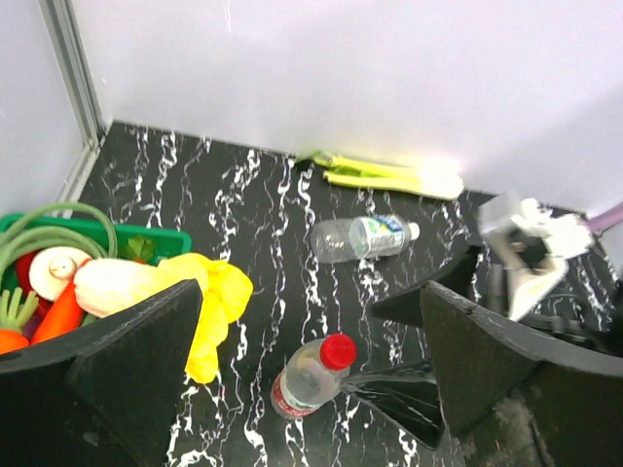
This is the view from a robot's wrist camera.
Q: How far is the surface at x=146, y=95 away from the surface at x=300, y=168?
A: The distance is about 31.1 centimeters.
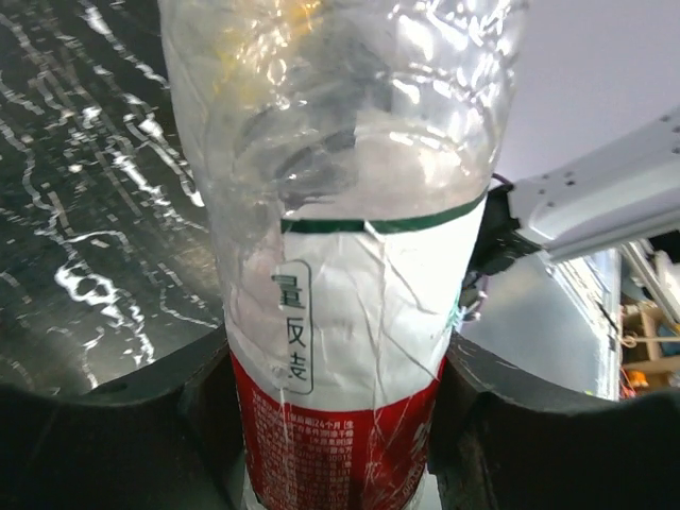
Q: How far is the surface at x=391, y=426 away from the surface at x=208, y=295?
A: The distance is about 30.8 centimeters.
